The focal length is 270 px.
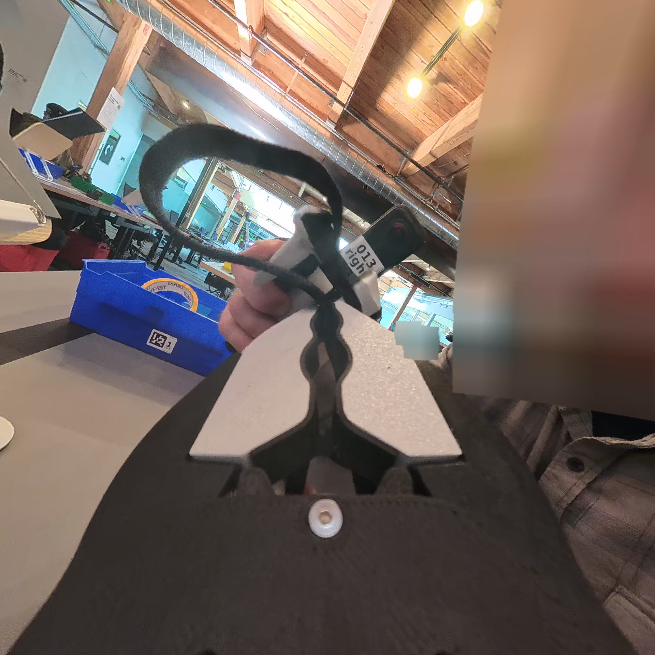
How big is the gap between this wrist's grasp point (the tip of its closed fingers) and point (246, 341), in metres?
0.098

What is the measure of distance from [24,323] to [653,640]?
68.8 centimetres

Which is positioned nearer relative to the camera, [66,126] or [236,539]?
[236,539]

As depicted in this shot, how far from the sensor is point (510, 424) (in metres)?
0.323

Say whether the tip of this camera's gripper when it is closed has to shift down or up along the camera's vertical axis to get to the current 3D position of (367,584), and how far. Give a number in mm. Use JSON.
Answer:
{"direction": "down", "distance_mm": 49}

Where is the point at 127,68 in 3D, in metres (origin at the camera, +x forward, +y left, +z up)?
(3.314, 2.408, 3.120)

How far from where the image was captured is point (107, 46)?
4.905m

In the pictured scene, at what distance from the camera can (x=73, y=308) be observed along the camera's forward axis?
0.424 metres

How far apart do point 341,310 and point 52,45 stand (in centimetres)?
756.5

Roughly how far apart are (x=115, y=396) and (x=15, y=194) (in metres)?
0.223

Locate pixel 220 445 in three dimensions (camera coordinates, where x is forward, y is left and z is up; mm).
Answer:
(65, 25, -28)

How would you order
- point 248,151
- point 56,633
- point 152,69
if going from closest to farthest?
1. point 56,633
2. point 248,151
3. point 152,69

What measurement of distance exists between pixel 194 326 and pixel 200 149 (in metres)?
0.415

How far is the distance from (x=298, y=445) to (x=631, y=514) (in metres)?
0.310

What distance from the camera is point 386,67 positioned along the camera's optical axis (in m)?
2.976

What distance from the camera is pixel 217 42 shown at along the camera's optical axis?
329.7 centimetres

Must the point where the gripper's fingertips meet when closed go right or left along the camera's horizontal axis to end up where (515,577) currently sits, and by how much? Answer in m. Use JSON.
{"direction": "right", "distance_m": 0.028}

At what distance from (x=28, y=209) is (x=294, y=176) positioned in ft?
0.743

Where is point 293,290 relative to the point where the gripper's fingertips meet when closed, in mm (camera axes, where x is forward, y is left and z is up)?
(54, 25, 16)

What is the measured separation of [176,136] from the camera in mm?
81

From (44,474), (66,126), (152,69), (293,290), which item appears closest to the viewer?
(293,290)

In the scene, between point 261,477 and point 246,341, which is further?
point 246,341

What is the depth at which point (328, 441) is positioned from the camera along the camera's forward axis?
1.421 ft

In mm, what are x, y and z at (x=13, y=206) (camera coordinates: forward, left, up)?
(182, 208, 80)

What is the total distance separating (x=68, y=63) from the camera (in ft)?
15.240

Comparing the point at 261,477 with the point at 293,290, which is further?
the point at 293,290

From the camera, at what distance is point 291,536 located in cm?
4.7
